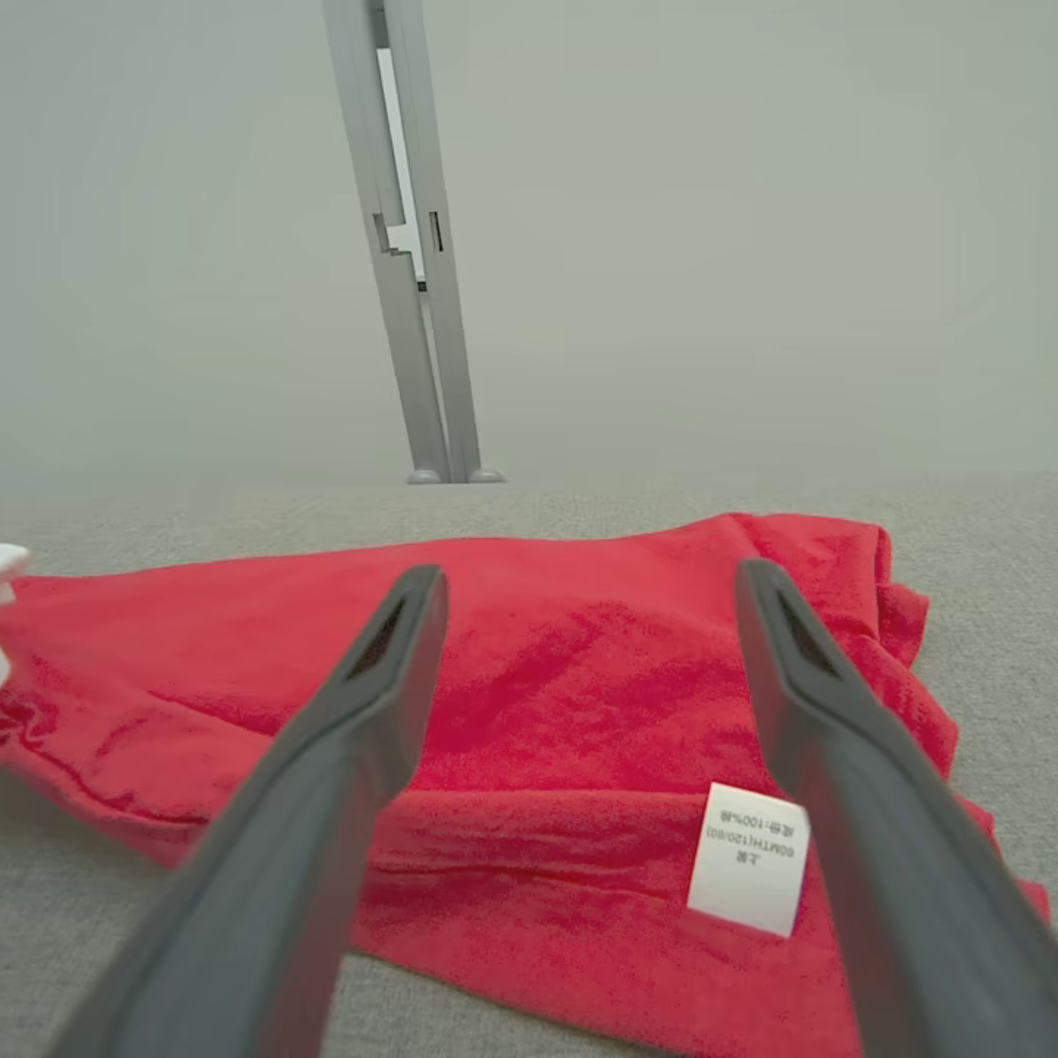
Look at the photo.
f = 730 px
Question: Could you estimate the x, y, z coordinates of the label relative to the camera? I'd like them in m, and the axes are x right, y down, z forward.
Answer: (0.048, 0.085, 0.184)

